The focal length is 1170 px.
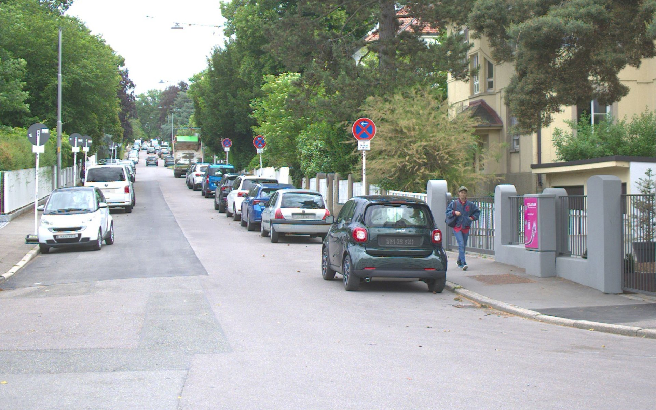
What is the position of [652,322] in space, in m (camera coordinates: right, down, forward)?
(4.14, 1.53, 14.83)

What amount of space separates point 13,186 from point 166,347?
2932 centimetres

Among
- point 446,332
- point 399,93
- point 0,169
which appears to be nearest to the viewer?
point 446,332

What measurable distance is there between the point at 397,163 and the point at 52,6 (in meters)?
38.2

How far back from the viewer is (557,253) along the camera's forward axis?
20.0 m

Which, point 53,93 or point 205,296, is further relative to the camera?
point 53,93

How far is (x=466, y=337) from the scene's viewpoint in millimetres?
13576

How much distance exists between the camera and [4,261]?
1005 inches

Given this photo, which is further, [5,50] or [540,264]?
[5,50]

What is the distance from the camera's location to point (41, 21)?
63.2m

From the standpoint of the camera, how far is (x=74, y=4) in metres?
73.0

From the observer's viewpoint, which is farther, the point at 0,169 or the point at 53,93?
the point at 53,93

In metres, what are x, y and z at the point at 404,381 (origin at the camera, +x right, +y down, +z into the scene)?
(0.67, 1.52, 9.95)

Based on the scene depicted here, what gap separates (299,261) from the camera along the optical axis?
25131mm

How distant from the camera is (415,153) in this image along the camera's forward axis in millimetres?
34676

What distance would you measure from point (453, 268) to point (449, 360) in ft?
39.1

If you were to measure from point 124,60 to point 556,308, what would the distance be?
170ft

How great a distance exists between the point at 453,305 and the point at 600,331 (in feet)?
11.7

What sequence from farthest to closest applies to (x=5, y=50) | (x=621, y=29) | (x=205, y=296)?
(x=5, y=50) → (x=205, y=296) → (x=621, y=29)

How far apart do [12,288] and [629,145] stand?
2202 centimetres

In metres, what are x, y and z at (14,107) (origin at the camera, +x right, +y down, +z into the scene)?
(-15.23, -4.53, 57.28)

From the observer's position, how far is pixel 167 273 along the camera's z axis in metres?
22.0

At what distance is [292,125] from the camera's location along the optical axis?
51895mm
